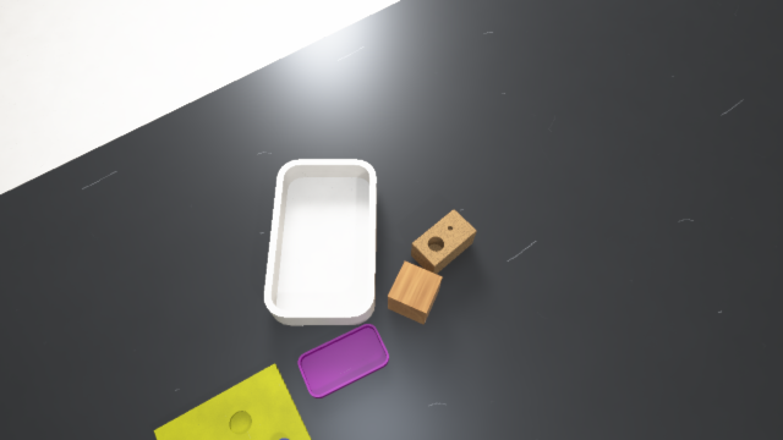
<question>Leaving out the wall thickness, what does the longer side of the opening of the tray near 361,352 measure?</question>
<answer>Roughly 3.3 inches</answer>
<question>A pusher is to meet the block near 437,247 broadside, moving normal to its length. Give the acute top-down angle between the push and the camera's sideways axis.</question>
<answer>Roughly 49 degrees</answer>
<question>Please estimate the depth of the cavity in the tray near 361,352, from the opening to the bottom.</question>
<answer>Roughly 0.3 inches</answer>
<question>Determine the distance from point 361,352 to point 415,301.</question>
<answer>Roughly 3.2 inches</answer>
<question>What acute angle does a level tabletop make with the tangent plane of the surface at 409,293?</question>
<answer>Roughly 0 degrees</answer>
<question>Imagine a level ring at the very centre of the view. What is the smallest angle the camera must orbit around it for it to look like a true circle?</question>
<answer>Roughly 27 degrees</answer>
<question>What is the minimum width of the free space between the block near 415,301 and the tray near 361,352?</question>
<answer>Roughly 1.0 inches</answer>
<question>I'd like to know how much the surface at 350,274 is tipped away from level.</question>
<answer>Roughly 0 degrees</answer>
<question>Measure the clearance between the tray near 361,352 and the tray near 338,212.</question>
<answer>Roughly 0.2 inches</answer>
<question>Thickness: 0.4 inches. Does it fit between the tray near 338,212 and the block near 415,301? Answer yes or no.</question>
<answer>Yes</answer>
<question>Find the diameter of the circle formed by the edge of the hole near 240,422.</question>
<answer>Roughly 0.9 inches</answer>
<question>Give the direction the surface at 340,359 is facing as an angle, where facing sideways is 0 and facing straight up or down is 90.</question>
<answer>Roughly 90 degrees</answer>
